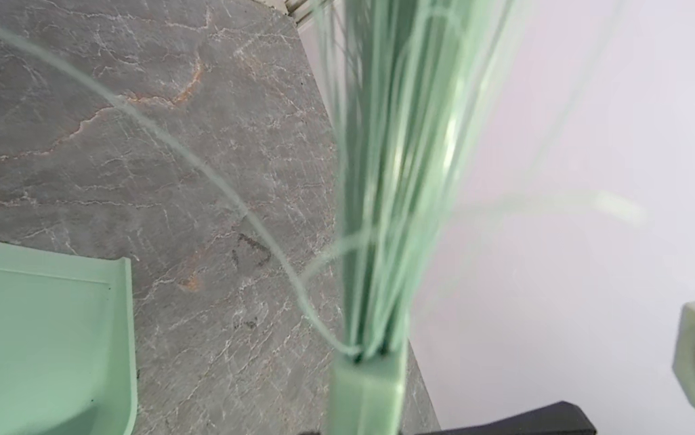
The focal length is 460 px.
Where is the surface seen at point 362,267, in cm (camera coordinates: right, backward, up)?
(0.2, -6.6, -0.7)

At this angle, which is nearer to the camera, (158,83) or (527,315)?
(158,83)

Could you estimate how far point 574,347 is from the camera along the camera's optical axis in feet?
1.921

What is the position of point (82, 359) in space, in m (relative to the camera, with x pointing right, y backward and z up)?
(-0.161, -0.277, -0.080)

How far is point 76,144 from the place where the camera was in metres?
0.317

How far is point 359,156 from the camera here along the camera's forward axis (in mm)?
65

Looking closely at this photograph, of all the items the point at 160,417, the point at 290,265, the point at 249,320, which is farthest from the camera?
the point at 290,265

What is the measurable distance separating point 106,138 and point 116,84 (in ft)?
0.165

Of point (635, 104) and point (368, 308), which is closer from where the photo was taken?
point (368, 308)

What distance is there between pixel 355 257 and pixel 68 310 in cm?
27.7

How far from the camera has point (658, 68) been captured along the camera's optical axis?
506 mm

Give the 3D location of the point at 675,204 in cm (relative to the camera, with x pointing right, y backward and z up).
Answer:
(36.6, -51.7, 1.4)

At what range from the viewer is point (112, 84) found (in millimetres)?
357

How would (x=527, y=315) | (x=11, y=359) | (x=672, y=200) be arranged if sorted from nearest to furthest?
(x=11, y=359) < (x=672, y=200) < (x=527, y=315)

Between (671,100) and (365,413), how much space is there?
0.581m

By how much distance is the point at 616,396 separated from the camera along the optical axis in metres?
0.569

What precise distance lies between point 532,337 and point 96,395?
0.516 metres

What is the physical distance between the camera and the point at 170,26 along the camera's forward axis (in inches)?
17.00

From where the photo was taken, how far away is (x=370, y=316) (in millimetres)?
66

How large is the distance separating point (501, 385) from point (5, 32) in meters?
0.643

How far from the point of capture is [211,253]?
38.6 centimetres

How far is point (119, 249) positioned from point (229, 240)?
4.10 inches

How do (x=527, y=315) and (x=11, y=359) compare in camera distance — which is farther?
(x=527, y=315)
